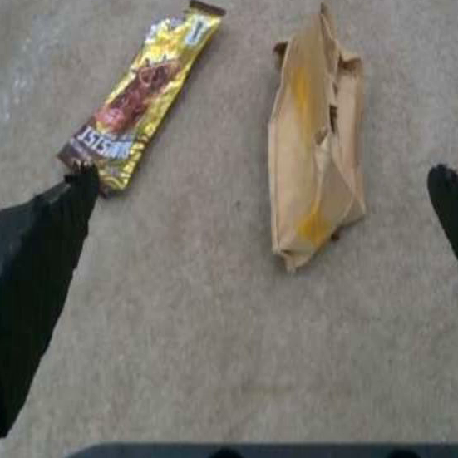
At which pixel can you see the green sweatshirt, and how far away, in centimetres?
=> This photo doesn't show any green sweatshirt.
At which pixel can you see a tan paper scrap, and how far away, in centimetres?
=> x=314, y=143, 31 centimetres
